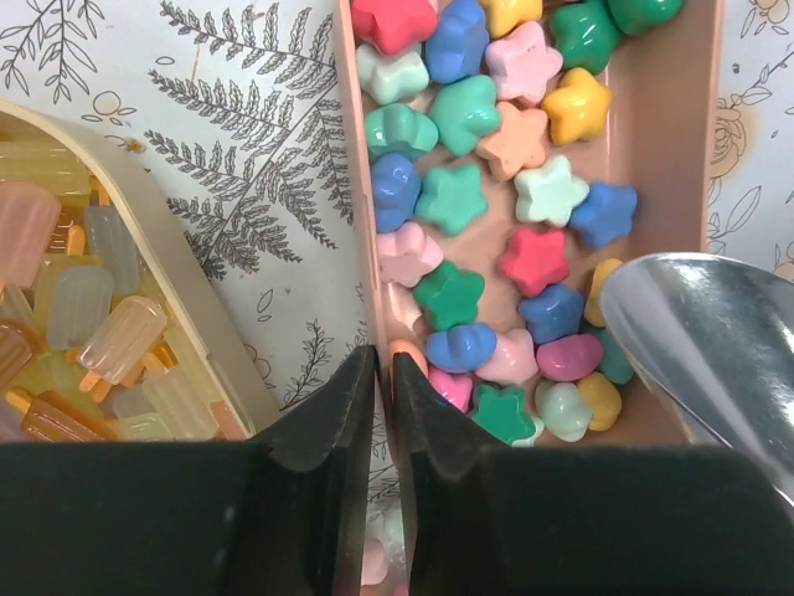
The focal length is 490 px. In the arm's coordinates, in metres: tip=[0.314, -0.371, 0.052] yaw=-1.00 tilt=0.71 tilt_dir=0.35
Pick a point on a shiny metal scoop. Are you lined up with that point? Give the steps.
Shiny metal scoop: at (701, 323)
Going straight down, the gripper lands at: (382, 361)
Gap right in the picture ≈ 0.068 m
Gap up in the picture ≈ 0.019 m
Picture right, in the arm's axes = (cos(yaw), sin(yaw)) = (cos(-1.00), sin(-1.00)) = (0.540, -0.841)
Picture up, in the arm's axes = (-sin(yaw), cos(yaw)) = (0.841, 0.540)
Move = gap right × picture right + gap up × picture up = 0.068 × (0.540, -0.841) + 0.019 × (0.841, 0.540) = (0.053, -0.047) m
Target = tip + move = (0.314, -0.371) + (0.053, -0.047) = (0.367, -0.418) m
Distance to move = √(0.053² + (-0.047)²) = 0.071 m
Lined up (within 0.02 m)? 0.071 ≥ 0.02, so no
